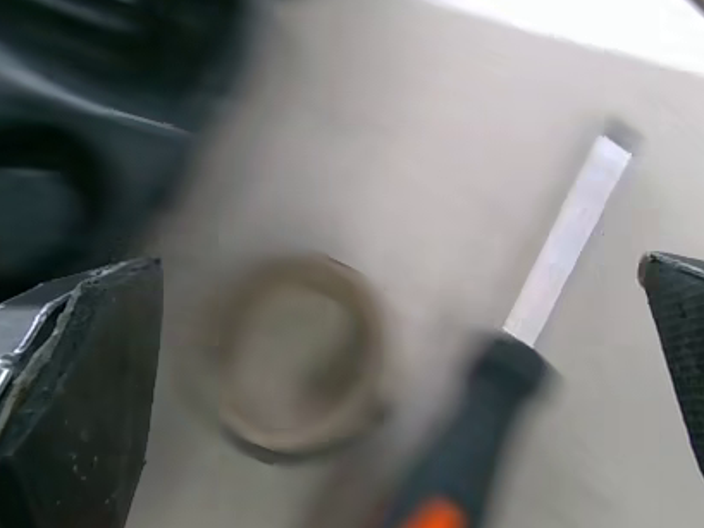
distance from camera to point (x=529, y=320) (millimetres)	185
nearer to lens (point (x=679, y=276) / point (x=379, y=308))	point (x=679, y=276)
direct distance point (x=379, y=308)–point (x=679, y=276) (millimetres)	96
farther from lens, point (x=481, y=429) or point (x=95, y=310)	point (x=481, y=429)
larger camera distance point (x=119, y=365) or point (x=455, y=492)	point (x=455, y=492)
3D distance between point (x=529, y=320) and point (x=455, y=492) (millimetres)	52
